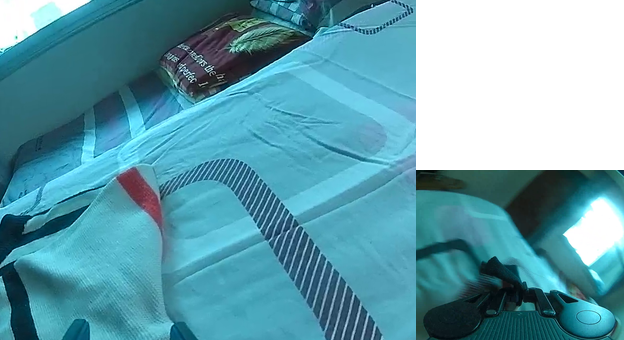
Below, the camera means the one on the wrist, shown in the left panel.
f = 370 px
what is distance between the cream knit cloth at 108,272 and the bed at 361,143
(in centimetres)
About 23.2 cm.
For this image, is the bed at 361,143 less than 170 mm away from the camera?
No.
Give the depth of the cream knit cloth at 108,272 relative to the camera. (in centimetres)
About 25.5 cm.
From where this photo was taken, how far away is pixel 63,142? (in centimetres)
About 156.0 cm.
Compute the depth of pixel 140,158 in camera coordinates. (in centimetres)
About 42.7 cm.
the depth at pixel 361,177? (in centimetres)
About 26.4 cm.
